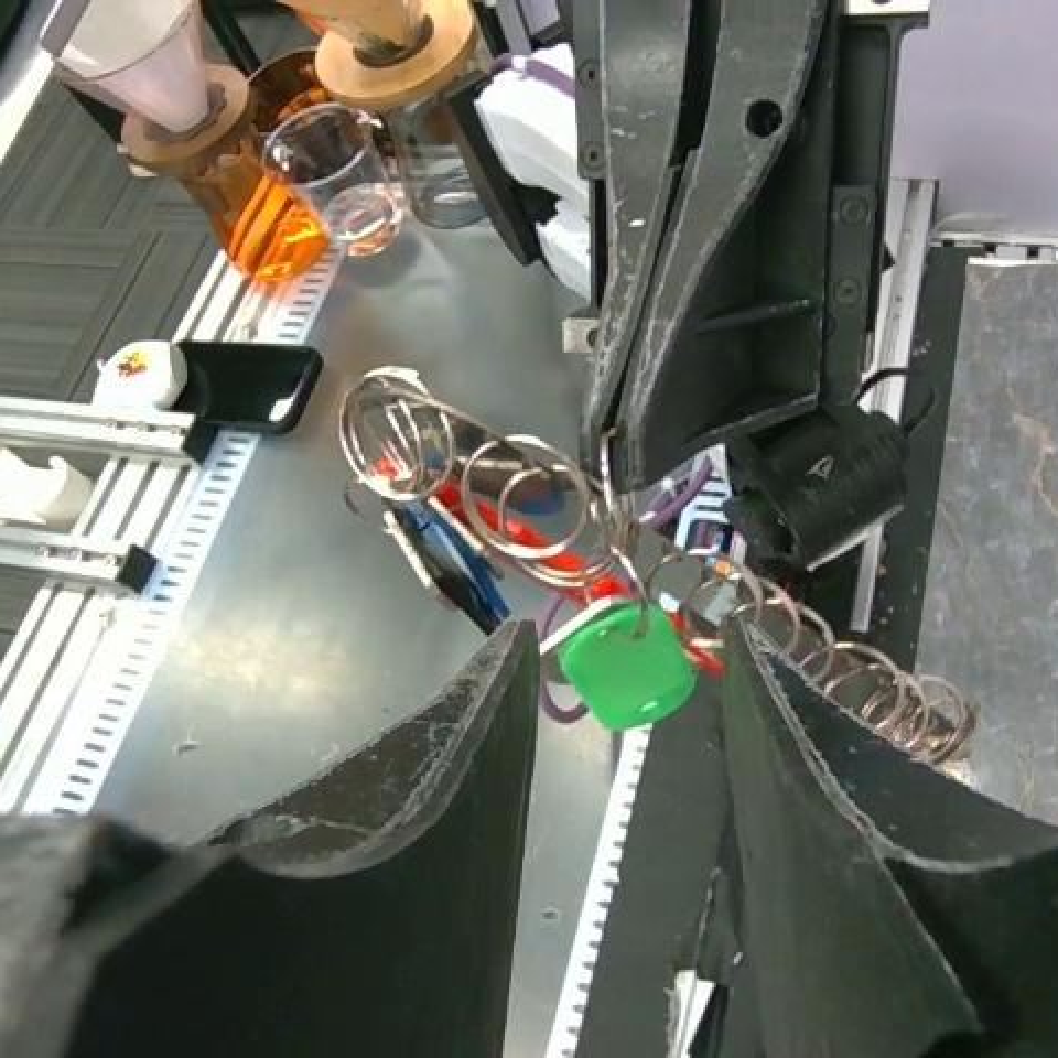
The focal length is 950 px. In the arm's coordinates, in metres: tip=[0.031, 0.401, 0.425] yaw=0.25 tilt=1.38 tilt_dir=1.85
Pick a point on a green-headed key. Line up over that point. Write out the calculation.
Green-headed key: at (627, 668)
Where the gripper would land: (657, 701)
Gap right in the picture: about -0.005 m
Gap up in the picture: about 0.005 m
Picture right, in the arm's axes = (cos(yaw), sin(yaw)) = (cos(0.25), sin(0.25)) = (0.969, 0.247)
Picture up, in the arm's axes = (-sin(yaw), cos(yaw)) = (-0.247, 0.969)
Move = gap right * picture right + gap up * picture up = -0.005 * (0.969, 0.247) + 0.005 * (-0.247, 0.969) = (-0.006, 0.004) m
New position = tip + move = (0.031, 0.401) + (-0.006, 0.004) = (0.025, 0.405) m
Distance to move = sqrt((-0.006)^2 + 0.004^2) = 0.007 m
Already lined up (within 0.02 m)? 0.007 < 0.02, so yes
